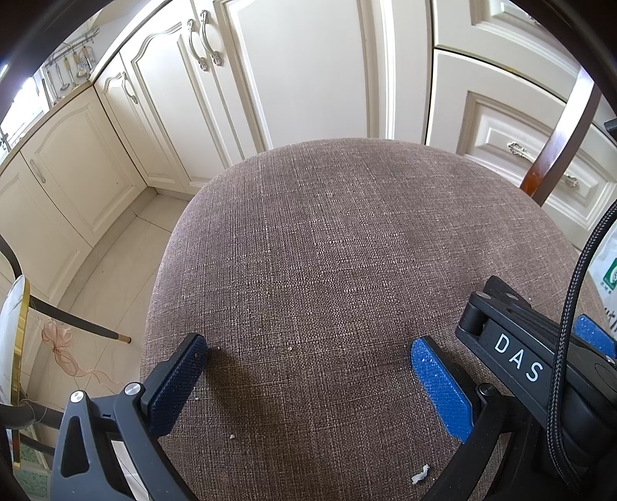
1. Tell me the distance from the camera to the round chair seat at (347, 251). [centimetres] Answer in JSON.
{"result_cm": 12.7}
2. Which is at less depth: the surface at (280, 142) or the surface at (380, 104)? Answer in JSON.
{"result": "surface at (380, 104)"}
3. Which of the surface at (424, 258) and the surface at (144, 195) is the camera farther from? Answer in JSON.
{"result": "surface at (144, 195)"}
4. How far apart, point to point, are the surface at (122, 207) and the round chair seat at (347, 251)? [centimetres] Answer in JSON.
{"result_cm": 132.4}
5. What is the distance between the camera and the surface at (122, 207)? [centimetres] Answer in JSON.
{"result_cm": 95.0}
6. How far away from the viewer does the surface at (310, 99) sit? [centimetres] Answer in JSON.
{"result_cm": 35.1}
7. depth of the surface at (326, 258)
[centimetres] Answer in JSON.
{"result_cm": 12.5}
